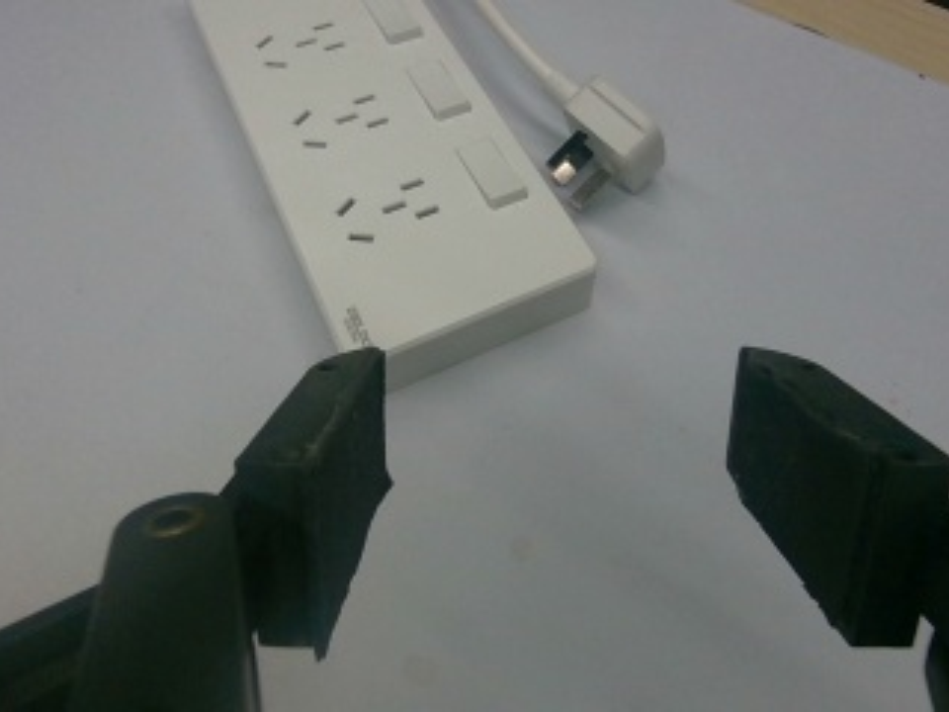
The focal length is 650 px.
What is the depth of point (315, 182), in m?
0.216
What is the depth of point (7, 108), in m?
0.258
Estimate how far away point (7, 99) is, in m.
0.260
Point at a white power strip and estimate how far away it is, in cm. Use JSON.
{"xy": [443, 250], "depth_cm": 20.6}
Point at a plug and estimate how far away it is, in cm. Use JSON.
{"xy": [612, 149], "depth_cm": 22.1}
